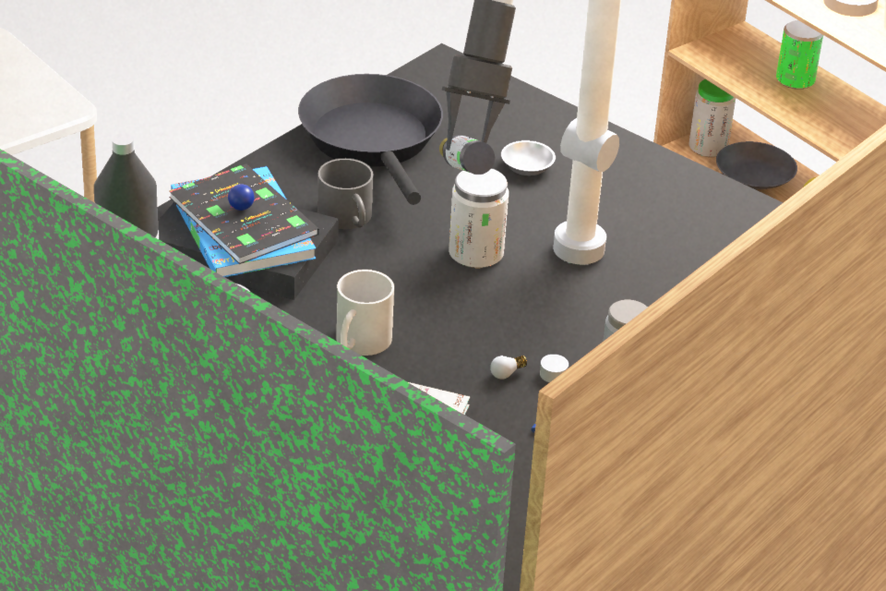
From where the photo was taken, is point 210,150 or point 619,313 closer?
point 619,313

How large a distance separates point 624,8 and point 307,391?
3267 millimetres

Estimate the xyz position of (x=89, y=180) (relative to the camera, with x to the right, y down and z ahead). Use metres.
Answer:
(-0.709, -0.230, 4.339)

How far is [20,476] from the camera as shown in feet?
10.077

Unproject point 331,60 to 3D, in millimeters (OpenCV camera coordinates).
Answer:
(-274, -579, 5339)

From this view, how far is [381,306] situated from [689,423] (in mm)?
569

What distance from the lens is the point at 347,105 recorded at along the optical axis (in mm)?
3665

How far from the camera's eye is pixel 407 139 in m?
3.590

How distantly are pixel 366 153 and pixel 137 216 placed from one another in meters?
0.563

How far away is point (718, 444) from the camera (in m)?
2.821

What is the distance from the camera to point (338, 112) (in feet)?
11.968

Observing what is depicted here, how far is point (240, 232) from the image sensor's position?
3.238 metres

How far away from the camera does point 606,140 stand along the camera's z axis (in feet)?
10.547

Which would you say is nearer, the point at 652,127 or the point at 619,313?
the point at 619,313

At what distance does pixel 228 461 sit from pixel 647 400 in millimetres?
532

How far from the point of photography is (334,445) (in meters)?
2.537
